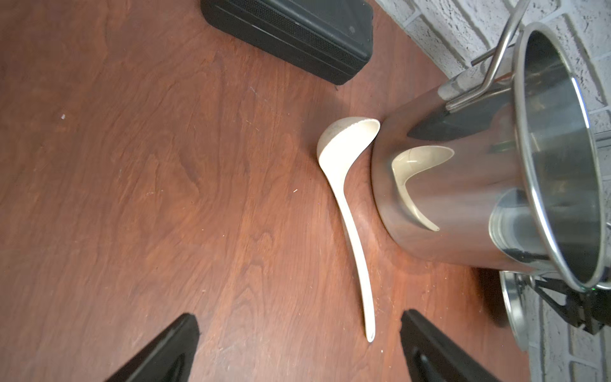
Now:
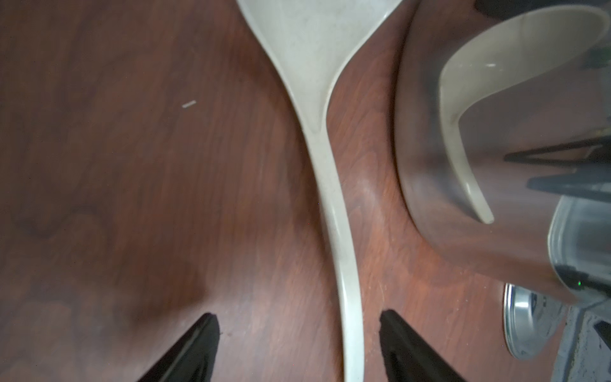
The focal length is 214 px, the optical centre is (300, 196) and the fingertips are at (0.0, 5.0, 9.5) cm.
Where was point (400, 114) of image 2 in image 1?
[375, 182]
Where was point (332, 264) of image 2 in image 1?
[351, 257]
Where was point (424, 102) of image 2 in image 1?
[384, 179]
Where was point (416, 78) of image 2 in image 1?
[379, 168]
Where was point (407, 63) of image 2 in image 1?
[374, 161]
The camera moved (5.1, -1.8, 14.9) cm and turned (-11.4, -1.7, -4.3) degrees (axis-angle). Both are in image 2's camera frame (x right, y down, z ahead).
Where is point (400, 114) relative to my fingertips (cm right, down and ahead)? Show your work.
Same point in image 1: (375, 182)
Lens distortion: small, but non-square pixels can throw off triangulation
Estimated depth ≈ 13.5 cm
Right of the camera ≈ 6.3 cm
Down from the camera ≈ -4.9 cm
From the fingertips = (right, down, depth) - fingertips = (6.3, -4.9, 13.5) - (0.0, 5.0, 9.5) = (6.3, -9.9, 4.0) cm
Between the fingers? no
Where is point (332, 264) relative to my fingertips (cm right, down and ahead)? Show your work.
Same point in image 1: (351, 257)
Lens distortion: small, but non-square pixels can throw off triangulation
Estimated depth ≈ 13.6 cm
Right of the camera ≈ 2.0 cm
Down from the camera ≈ 4.1 cm
From the fingertips = (right, down, depth) - fingertips = (2.0, 4.1, 13.6) - (0.0, 5.0, 9.5) = (2.0, -0.9, 4.1) cm
Between the fingers? no
